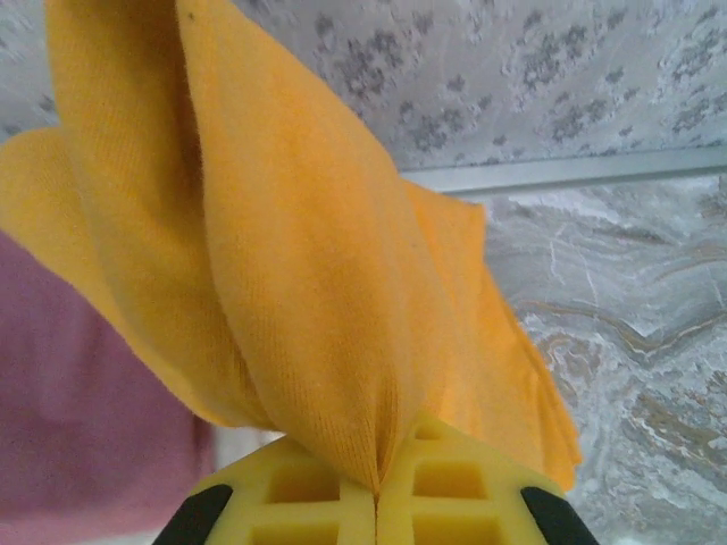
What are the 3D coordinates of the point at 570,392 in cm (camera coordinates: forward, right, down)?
(30.2, 13.7, 8.1)

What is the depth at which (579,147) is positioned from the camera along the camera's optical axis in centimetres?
37.9

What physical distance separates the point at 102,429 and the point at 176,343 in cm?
19.8

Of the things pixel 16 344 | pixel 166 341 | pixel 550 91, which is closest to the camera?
pixel 166 341

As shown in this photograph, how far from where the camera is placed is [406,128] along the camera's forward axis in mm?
312

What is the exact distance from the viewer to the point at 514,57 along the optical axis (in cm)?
26.6

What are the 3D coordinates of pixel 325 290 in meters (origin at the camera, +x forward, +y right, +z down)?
(0.071, -0.007, 0.003)

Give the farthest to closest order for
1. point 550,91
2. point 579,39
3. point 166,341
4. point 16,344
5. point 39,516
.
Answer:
1. point 550,91
2. point 579,39
3. point 16,344
4. point 39,516
5. point 166,341

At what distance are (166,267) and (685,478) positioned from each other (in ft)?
1.167

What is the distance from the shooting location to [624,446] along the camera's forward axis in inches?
11.55

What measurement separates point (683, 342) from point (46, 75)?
0.433m

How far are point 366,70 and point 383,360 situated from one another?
0.734 ft

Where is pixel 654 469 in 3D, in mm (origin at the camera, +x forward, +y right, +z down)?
(291, 189, 130)

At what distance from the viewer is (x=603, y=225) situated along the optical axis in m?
0.353

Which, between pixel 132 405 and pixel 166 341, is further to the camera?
pixel 132 405

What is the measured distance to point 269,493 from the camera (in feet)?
0.202

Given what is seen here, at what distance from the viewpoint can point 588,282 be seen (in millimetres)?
333

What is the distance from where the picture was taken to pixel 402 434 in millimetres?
75

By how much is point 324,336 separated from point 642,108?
1.223ft

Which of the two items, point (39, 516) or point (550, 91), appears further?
point (550, 91)

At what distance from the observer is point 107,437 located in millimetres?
221

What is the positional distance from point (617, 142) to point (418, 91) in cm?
21.0

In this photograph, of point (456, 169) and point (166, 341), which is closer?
point (166, 341)
